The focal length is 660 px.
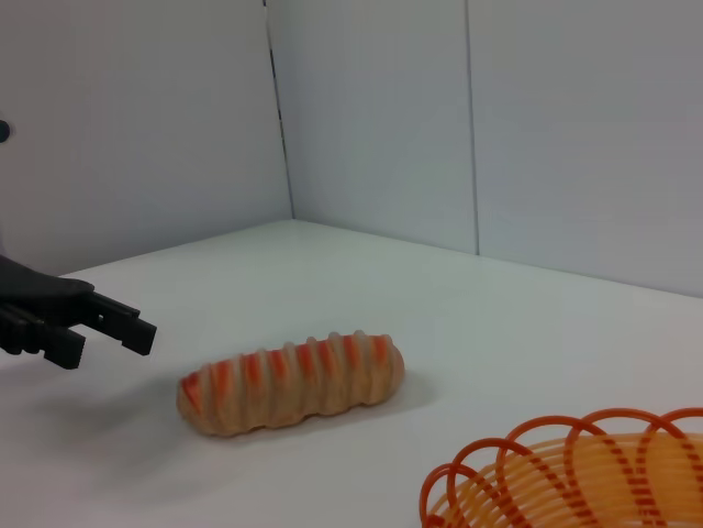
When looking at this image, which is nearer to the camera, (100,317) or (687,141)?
(100,317)

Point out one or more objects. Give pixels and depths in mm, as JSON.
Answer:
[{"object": "bread", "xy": [292, 381], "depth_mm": 416}, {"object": "basket", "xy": [614, 472], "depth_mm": 290}]

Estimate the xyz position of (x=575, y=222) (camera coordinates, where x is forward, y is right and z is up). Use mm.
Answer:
(621, 201, 40)

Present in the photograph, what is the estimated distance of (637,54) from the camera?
529 mm

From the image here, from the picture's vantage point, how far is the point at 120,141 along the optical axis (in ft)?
2.919

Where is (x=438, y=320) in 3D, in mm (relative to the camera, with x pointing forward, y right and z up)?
(561, 68, -47)

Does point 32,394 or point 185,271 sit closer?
point 32,394

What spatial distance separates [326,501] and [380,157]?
1.816ft

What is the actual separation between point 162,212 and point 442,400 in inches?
24.82

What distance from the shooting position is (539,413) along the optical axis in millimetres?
400

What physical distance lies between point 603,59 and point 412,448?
1.199 ft

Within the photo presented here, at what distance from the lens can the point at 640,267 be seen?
57.9 centimetres

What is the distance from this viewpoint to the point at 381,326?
564 mm

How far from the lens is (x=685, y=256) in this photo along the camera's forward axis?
0.544 m

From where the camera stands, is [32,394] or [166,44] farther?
[166,44]

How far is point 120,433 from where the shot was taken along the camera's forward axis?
1.430 ft

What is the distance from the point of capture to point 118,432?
43.8 cm

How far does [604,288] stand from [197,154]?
0.604m
